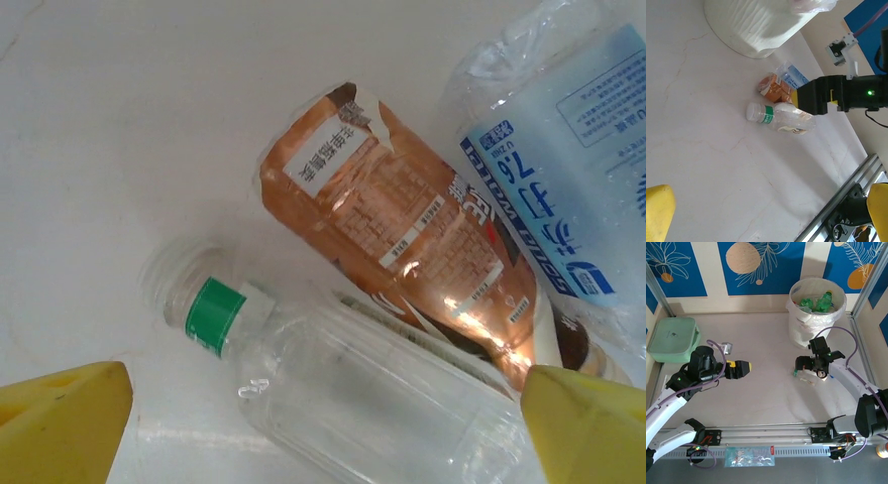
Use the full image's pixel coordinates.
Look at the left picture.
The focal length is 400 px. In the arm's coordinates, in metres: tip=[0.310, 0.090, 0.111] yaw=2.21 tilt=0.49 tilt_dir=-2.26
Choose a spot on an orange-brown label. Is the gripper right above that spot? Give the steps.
Orange-brown label: at (404, 242)
Where the gripper would land: (344, 333)
Gap right in the image: about 0.021 m
Gap up in the image: about 0.034 m
Image right, in the arm's axes = (cos(yaw), sin(yaw)) = (cos(2.21), sin(2.21)) = (-0.597, 0.803)
Image up, in the arm's axes = (-sin(yaw), cos(yaw)) = (-0.803, -0.597)
Move = gap right * image right + gap up * image up = 0.021 * (-0.597, 0.803) + 0.034 * (-0.803, -0.597) = (-0.040, -0.003) m
Goal = tip + move = (0.310, 0.090) + (-0.040, -0.003) = (0.270, 0.087) m
Distance to move = sqrt((-0.040)^2 + (-0.003)^2) = 0.040 m
Lined up (within 0.02 m)? 0.040 >= 0.02, so no
